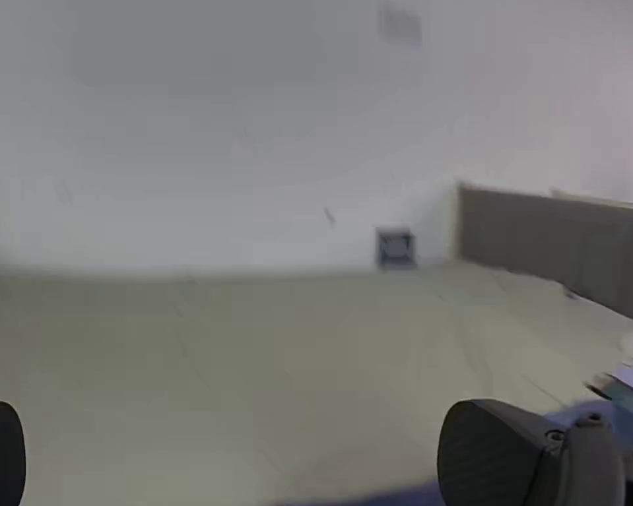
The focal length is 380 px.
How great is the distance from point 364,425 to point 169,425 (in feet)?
1.09

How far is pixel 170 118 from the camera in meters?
1.20

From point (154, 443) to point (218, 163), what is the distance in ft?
3.29

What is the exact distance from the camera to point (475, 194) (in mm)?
1587

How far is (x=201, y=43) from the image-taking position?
116.5 cm

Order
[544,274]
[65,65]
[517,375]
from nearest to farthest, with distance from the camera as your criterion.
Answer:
[517,375]
[65,65]
[544,274]

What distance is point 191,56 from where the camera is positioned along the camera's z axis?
116.4cm

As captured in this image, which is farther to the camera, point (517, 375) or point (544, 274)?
point (544, 274)

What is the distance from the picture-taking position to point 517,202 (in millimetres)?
1404

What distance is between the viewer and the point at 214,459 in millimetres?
497

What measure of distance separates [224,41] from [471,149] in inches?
43.99

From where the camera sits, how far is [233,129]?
4.192ft

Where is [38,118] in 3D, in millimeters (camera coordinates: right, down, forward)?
(-984, -485, 1031)

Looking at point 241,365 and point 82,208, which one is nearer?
point 241,365

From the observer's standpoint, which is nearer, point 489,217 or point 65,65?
point 65,65

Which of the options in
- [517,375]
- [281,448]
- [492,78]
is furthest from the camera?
[492,78]

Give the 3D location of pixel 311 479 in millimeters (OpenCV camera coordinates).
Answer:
(7, 311, 464)

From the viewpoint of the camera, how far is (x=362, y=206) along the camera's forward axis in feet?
4.77

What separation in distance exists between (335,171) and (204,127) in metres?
0.51

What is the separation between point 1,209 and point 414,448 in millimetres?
1510

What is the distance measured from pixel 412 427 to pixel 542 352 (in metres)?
0.43

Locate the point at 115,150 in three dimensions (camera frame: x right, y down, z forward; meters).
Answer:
(-0.702, -0.363, 1.162)

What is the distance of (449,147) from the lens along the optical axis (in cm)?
152.3
